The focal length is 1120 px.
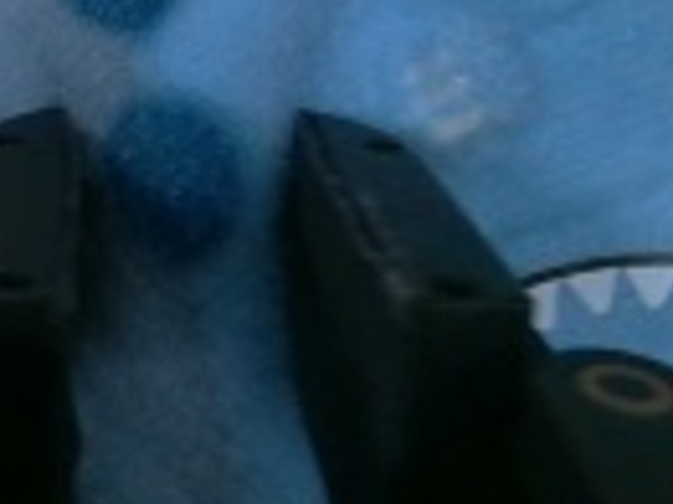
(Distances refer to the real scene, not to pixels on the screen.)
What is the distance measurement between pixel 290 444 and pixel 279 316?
0.011 meters

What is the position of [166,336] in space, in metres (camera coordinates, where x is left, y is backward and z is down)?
(0.014, -0.094, 0.007)

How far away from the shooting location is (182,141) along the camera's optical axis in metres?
0.091

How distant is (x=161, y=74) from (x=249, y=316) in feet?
0.072

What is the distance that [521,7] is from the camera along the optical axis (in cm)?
9.6

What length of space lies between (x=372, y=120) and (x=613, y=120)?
0.020m

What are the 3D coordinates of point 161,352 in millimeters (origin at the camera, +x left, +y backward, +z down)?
(15, -94, 8)

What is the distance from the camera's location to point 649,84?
0.326ft

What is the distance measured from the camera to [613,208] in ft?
0.332

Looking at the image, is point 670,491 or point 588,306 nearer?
point 670,491

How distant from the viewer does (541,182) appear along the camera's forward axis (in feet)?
0.326

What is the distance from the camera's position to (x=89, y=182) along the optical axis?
0.091m

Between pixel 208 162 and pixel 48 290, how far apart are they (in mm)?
26

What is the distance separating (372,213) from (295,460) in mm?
26

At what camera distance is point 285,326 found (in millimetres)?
97

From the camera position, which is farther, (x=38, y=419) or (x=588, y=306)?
(x=588, y=306)

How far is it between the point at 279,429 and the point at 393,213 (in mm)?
25

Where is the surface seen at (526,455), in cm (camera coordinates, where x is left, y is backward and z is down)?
(-1.1, -7.3, 1.2)

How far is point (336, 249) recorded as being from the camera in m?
0.084

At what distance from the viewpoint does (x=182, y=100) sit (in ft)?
0.294
